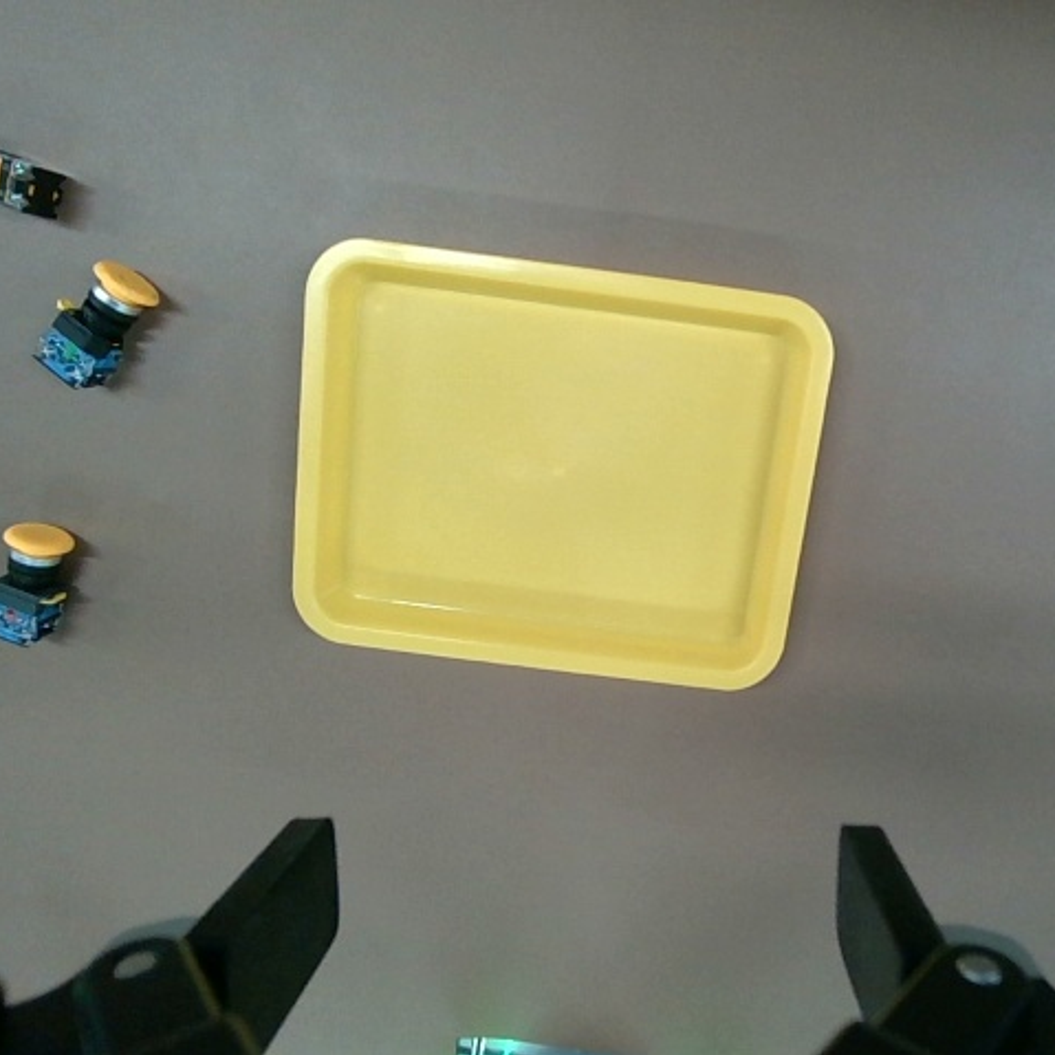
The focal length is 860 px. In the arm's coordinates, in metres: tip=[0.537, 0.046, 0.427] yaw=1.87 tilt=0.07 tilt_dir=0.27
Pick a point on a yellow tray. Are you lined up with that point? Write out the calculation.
Yellow tray: at (551, 498)
Spot straight below the gripper: (632, 504)
Gap right in the picture ≈ -0.055 m
Gap up in the picture ≈ 0.004 m
Picture right, in the arm's axes = (cos(yaw), sin(yaw)) = (cos(1.87), sin(1.87)) = (-0.295, 0.956)
Picture up, in the arm's axes = (-sin(yaw), cos(yaw)) = (-0.956, -0.295)
Move = gap right · picture right + gap up · picture up = -0.055 · (-0.295, 0.956) + 0.004 · (-0.956, -0.295) = (0.012, -0.054) m
Goal = tip + move = (0.537, 0.046) + (0.012, -0.054) = (0.549, -0.008) m
Length of the move = √(0.012² + (-0.054)²) = 0.055 m
Lined up (within 0.02 m)? 0.055 ≥ 0.02, so no
